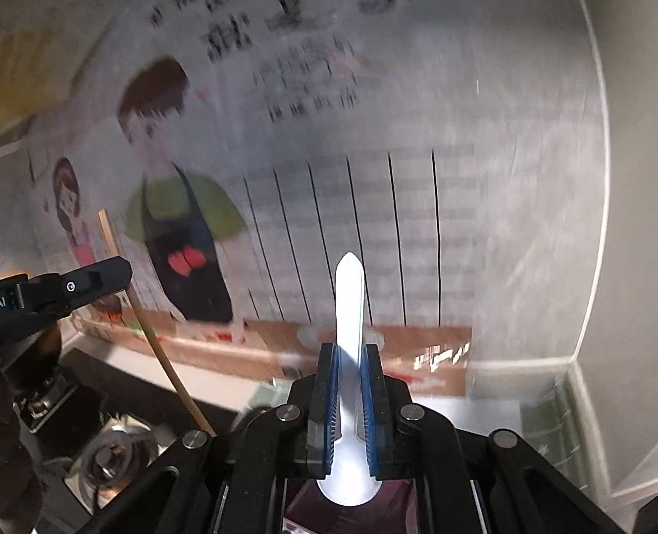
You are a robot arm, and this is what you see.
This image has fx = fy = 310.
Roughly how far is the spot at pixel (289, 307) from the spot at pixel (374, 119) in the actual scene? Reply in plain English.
The spot at pixel (289, 307) and the spot at pixel (374, 119) sit about 0.250 m from each other.

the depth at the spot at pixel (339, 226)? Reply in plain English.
Looking through the camera, the spot at pixel (339, 226) is about 0.318 m away.

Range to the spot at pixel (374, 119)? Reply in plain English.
The range from the camera to the spot at pixel (374, 119) is 0.258 m.

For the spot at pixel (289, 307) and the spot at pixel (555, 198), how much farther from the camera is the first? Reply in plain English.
The spot at pixel (289, 307) sits deeper in the scene than the spot at pixel (555, 198), by 0.164 m.

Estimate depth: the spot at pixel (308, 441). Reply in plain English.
From the lens, the spot at pixel (308, 441) is about 0.072 m away.

